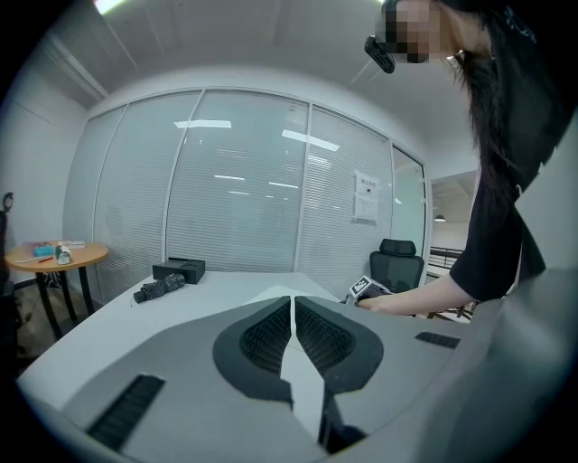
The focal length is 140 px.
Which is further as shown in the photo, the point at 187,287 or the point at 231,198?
the point at 231,198

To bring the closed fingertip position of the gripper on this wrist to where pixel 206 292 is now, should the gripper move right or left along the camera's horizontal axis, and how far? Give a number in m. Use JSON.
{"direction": "left", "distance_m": 0.384}

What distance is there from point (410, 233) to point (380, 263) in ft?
2.757

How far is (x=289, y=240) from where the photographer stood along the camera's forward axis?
1035mm

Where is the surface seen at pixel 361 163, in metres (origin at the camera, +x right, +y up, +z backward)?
(0.700, 0.655, -1.152)

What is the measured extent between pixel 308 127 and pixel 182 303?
1.446 m

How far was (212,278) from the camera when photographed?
700mm

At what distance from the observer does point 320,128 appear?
1.047 metres

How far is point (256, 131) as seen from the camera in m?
0.936

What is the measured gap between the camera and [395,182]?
1254 mm

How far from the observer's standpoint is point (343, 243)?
114.3cm

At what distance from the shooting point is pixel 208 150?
86.4cm

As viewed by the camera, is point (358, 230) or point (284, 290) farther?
point (358, 230)

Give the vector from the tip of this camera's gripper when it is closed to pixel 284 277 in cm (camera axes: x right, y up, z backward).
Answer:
(-3.8, -25.6, -77.1)

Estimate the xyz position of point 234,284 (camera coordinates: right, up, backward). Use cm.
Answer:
(-29.4, -28.7, -67.4)

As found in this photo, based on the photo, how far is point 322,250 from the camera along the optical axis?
3.613ft

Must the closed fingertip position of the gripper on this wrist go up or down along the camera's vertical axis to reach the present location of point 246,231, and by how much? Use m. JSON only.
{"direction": "up", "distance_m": 0.052}

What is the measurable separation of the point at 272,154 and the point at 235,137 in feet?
1.080

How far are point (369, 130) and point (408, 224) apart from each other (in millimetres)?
1211

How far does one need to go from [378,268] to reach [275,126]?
4.957 feet

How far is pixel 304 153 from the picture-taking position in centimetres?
102.8

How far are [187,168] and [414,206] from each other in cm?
251.3

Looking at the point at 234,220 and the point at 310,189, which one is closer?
the point at 234,220

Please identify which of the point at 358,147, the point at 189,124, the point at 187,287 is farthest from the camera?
the point at 358,147

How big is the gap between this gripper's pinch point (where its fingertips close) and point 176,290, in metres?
0.660

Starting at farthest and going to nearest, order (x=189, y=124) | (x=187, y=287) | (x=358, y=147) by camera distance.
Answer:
(x=358, y=147)
(x=189, y=124)
(x=187, y=287)

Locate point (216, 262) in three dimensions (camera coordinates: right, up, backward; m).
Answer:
(-0.538, -0.235, -0.921)
